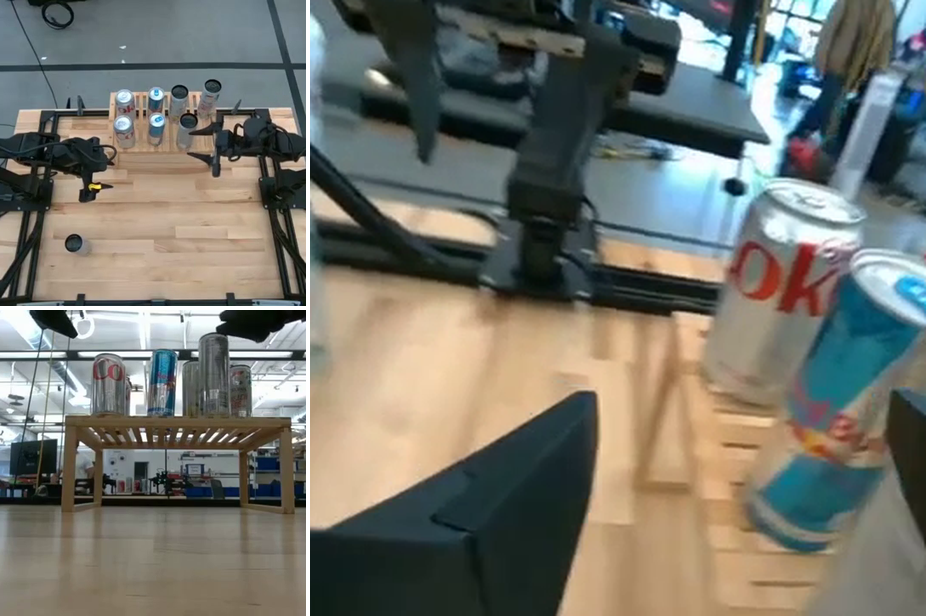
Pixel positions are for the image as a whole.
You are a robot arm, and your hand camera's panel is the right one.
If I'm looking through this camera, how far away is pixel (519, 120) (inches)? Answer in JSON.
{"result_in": 42}
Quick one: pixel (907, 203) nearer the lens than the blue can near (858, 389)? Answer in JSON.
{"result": false}
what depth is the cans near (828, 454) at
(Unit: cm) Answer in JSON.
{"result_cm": 22}
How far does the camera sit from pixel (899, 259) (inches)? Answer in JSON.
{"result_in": 8}
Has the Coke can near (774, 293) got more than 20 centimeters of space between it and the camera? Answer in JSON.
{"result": true}
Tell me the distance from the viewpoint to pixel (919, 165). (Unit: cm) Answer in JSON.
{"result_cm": 398}
